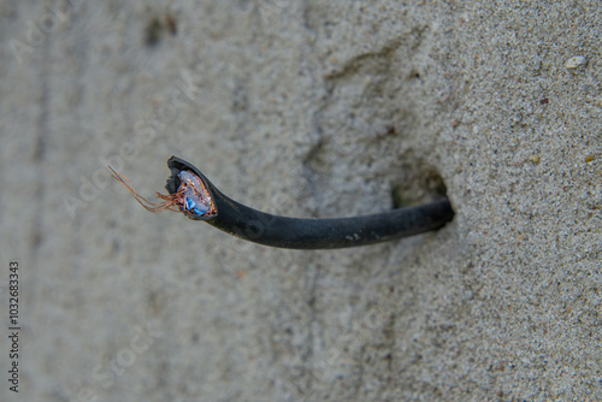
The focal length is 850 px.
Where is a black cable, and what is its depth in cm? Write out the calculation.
Location: (296, 226)
Edges: (133, 193), (450, 219)
Apparent size = √((450 - 133)² + (219 - 193)²) = 318 px
Physical size ≈ 10.0 cm
Distance from the camera = focal length × physical size / apparent size = 850 × 10.0 / 318 = 26.7 cm
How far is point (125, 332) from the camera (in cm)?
37.8
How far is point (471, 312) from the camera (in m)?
0.28
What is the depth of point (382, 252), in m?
0.32
